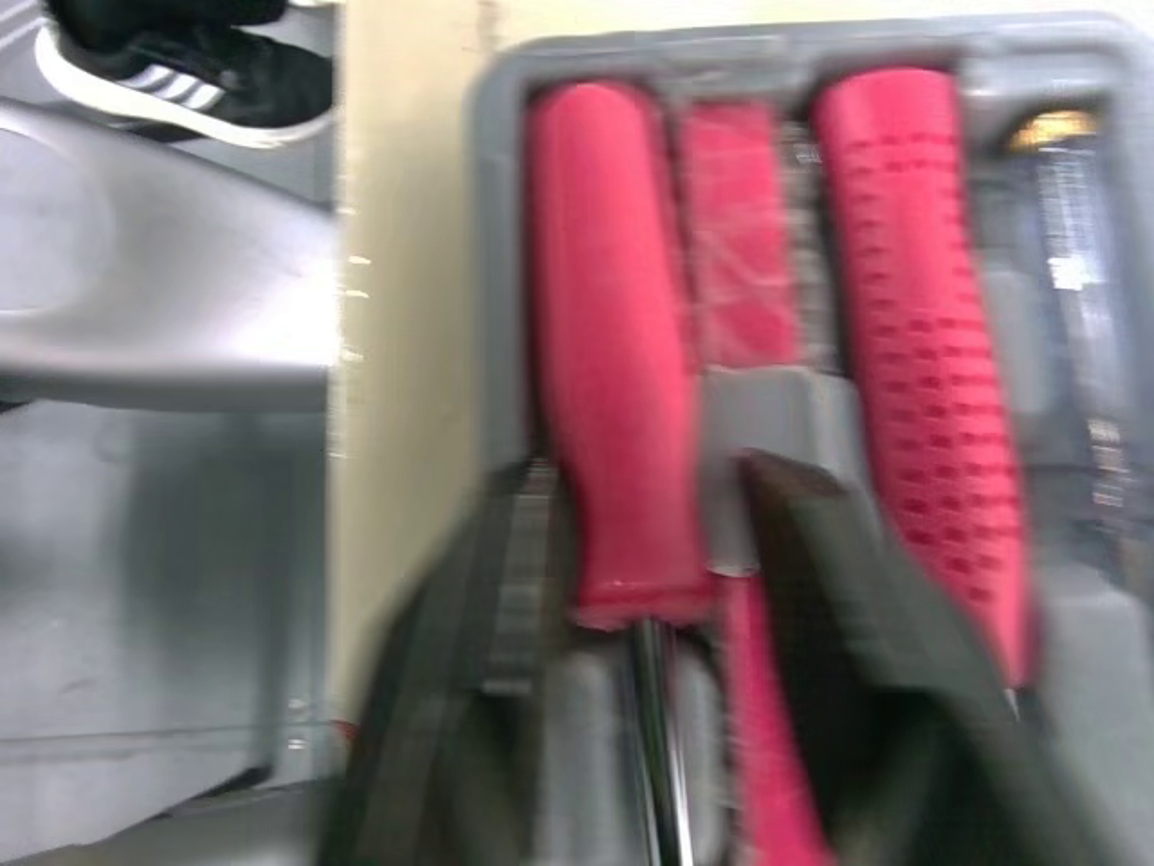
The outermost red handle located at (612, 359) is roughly 24 mm across.
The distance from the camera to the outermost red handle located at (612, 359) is 100 mm.
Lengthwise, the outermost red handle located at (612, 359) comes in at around 81 mm.
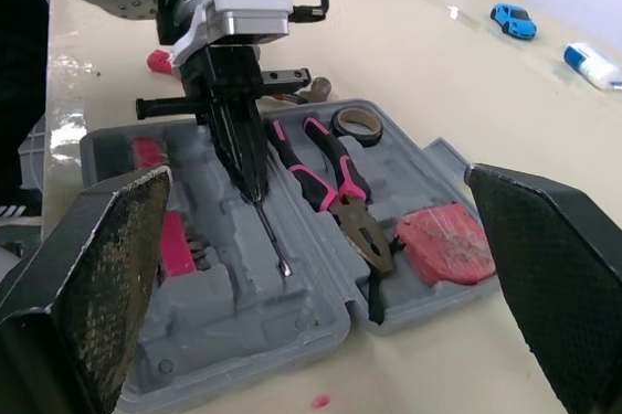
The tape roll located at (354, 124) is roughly 41 mm across.
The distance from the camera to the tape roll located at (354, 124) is 353 mm.
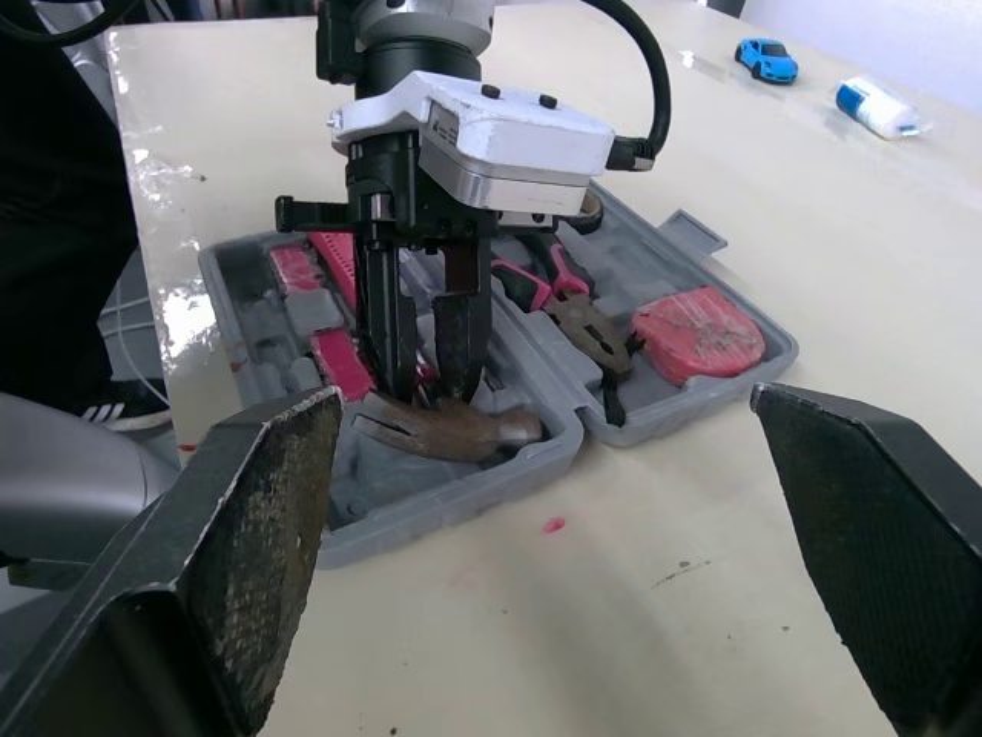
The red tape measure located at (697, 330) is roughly 59 mm across.
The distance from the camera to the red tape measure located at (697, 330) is 287 mm.
